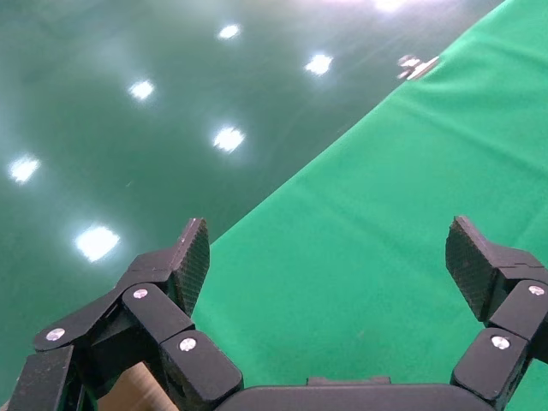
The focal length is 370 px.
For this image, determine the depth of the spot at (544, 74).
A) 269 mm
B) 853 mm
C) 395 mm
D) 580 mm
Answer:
D)
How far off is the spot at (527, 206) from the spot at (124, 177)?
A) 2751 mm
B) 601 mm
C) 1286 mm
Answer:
B)
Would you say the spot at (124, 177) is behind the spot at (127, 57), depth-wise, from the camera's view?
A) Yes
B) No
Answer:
B)
